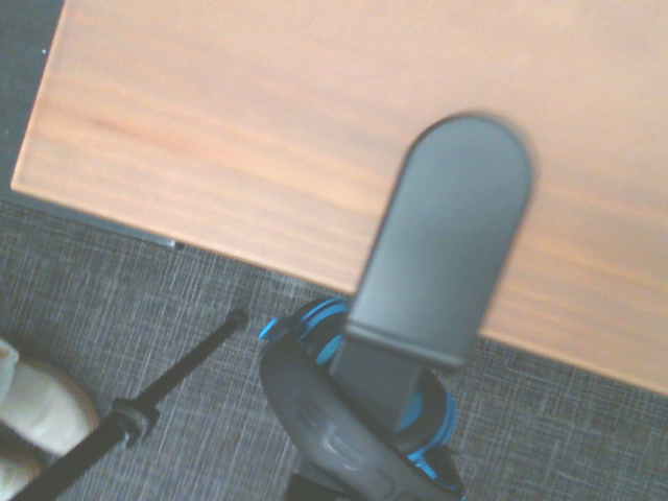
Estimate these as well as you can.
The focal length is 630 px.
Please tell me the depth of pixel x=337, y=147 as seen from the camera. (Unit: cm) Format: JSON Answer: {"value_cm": 19.0}
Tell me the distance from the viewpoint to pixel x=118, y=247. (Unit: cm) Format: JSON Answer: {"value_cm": 94.3}
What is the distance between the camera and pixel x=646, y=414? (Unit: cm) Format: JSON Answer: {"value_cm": 92.8}
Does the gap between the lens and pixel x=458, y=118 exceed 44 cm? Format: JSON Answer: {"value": false}
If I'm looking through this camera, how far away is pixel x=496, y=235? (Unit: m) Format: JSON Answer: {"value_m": 0.178}
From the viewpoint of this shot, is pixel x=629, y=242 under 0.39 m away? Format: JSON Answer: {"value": true}
